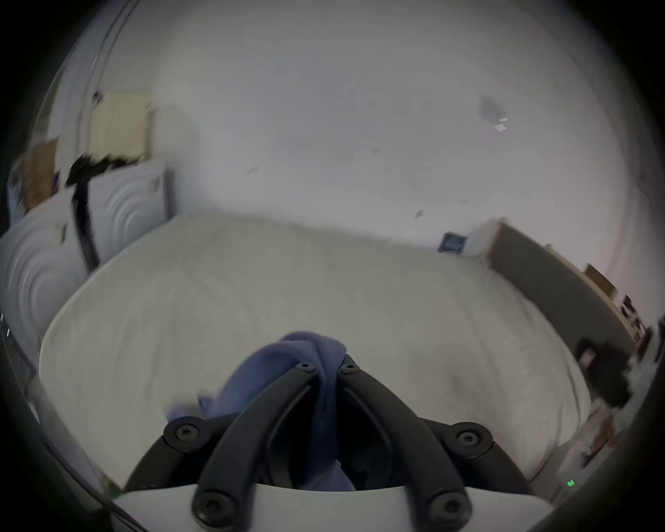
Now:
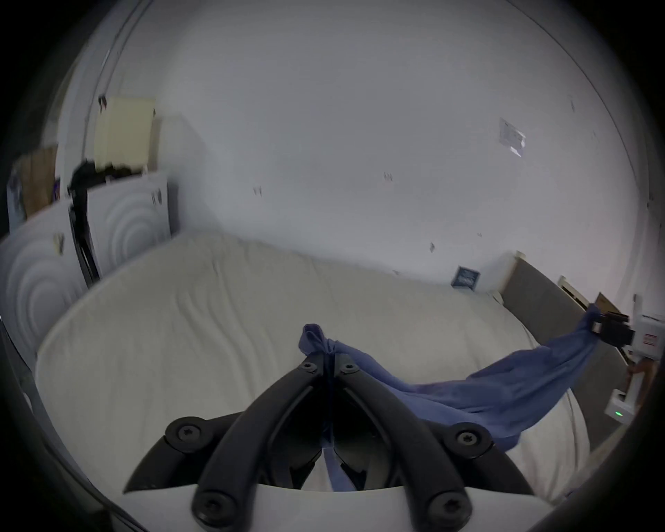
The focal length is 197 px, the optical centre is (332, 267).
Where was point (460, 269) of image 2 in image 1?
[447, 235]
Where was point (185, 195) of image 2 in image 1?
[181, 180]
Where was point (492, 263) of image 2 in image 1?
[477, 228]
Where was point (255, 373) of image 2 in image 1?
[261, 316]
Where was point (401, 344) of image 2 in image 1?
[394, 292]
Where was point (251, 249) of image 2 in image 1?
[248, 222]
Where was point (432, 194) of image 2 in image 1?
[415, 165]
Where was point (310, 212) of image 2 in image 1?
[302, 185]
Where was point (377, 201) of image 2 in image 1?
[364, 172]
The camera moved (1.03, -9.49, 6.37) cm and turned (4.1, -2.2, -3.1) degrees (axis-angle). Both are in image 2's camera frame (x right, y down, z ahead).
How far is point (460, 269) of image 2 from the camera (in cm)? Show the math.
Same point in image 1: (447, 235)
Lens distortion: too large to triangulate
Estimated depth: about 100.9 cm
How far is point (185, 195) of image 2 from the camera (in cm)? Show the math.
Same point in image 1: (181, 180)
Lens distortion: too large to triangulate
Estimated depth: about 98.7 cm
